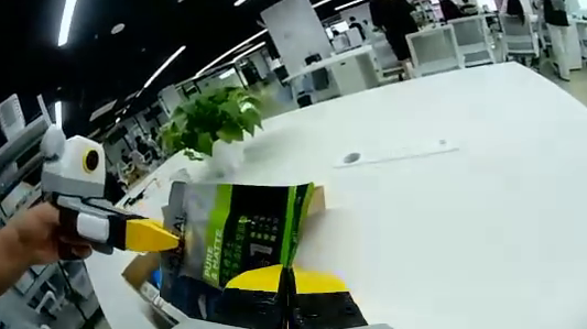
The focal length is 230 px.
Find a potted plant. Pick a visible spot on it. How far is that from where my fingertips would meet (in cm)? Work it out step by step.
Where the fingertips would meet: pixel (303, 252), depth ~ 12.8 cm
Potted plant: pixel (214, 121), depth ~ 70.1 cm
Ahead = object depth - fingertip depth = 70.1 - 12.8 = 57.3 cm
Right of the fingertips ~ -23.1 cm
Down from the fingertips ~ -16.7 cm
Straight-line distance = sqrt(ahead**2 + right**2 + down**2) = sqrt(57.3**2 + (-23.1)**2 + (-16.7)**2) = 64.0 cm
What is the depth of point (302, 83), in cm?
479.5
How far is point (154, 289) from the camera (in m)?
0.33
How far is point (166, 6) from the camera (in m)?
2.65
